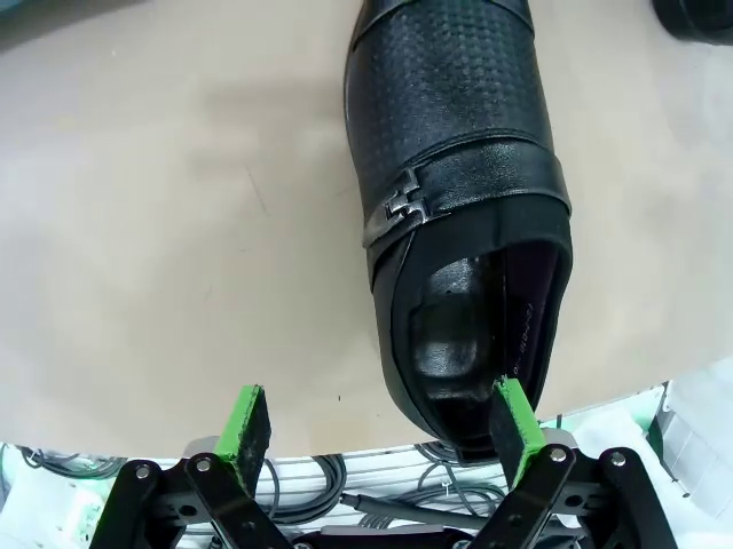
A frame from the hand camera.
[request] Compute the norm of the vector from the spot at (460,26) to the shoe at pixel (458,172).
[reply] 67 millimetres
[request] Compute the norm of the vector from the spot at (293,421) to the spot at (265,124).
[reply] 189 millimetres
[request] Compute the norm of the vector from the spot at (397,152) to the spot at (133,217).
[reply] 152 millimetres
